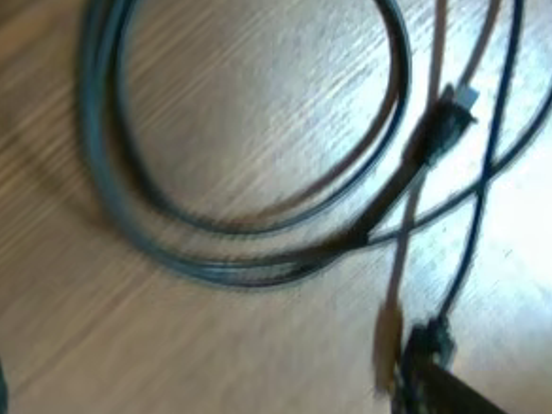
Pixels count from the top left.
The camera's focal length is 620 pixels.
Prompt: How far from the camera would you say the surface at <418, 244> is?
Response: 212 millimetres

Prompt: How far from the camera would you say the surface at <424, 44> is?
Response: 196 millimetres

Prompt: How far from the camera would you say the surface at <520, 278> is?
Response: 235 millimetres

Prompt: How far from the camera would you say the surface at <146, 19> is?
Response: 158 millimetres

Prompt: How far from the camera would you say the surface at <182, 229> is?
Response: 175 millimetres

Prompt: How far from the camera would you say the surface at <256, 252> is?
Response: 187 millimetres

